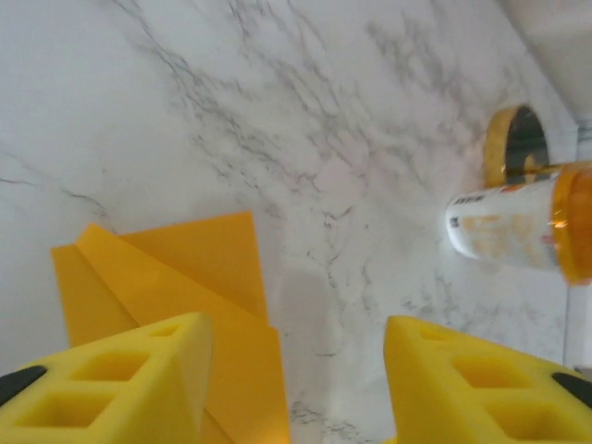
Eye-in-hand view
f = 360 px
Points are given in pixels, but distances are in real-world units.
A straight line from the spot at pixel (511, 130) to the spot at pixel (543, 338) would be 312 millimetres long.
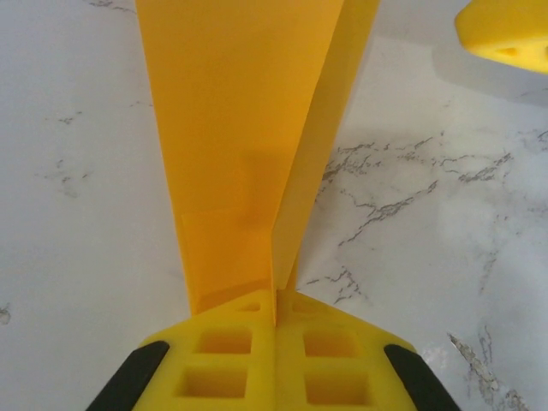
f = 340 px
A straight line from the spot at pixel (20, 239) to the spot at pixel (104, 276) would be 24 millimetres long.
